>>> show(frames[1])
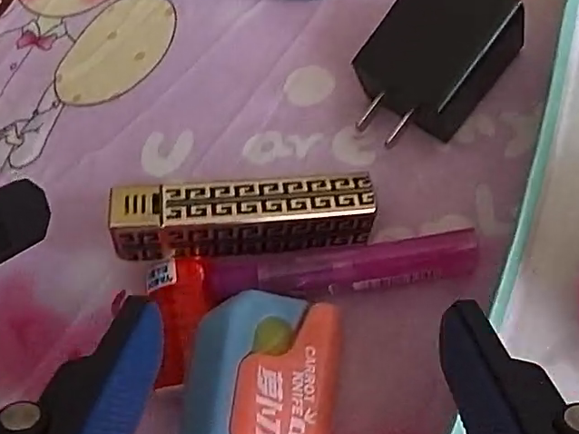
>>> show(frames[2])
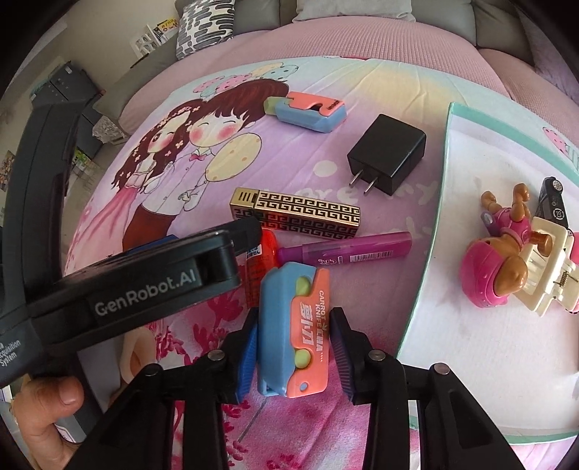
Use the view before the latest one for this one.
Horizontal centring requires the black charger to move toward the left.
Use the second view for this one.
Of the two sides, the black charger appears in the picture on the right.
